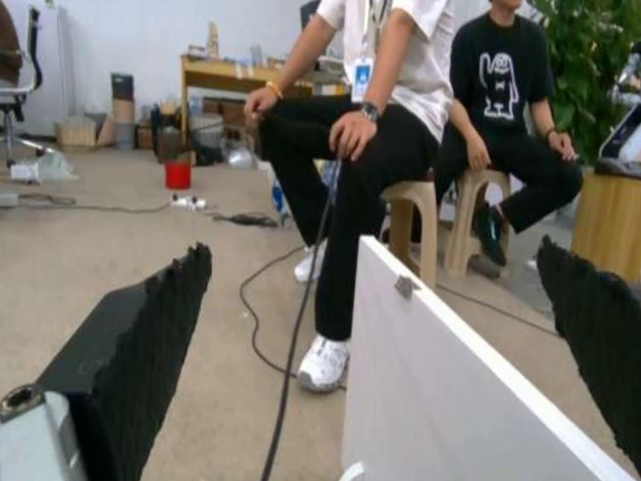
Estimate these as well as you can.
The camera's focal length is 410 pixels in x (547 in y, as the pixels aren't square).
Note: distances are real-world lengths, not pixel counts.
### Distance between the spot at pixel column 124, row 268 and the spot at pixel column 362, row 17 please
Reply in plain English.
The 3D distance between the spot at pixel column 124, row 268 and the spot at pixel column 362, row 17 comes to 1.21 metres.

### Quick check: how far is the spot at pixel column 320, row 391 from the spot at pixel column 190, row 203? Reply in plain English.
As the crow flies, the spot at pixel column 320, row 391 to the spot at pixel column 190, row 203 is 1.74 metres.

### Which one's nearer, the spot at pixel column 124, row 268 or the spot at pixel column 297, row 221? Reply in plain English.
For the spot at pixel column 124, row 268 versus the spot at pixel column 297, row 221, closer to the camera is the spot at pixel column 297, row 221.

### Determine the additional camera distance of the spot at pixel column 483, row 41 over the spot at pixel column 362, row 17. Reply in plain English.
The extra depth of the spot at pixel column 483, row 41 over the spot at pixel column 362, row 17 is 0.62 metres.

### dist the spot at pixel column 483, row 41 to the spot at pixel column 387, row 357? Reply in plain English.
Going straight from the spot at pixel column 483, row 41 to the spot at pixel column 387, row 357 covers 1.73 metres.

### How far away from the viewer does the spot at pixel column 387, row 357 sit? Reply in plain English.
From the lens, the spot at pixel column 387, row 357 is about 0.65 metres away.

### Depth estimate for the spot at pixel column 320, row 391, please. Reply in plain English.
The distance between the lens and the spot at pixel column 320, row 391 is 1.10 metres.

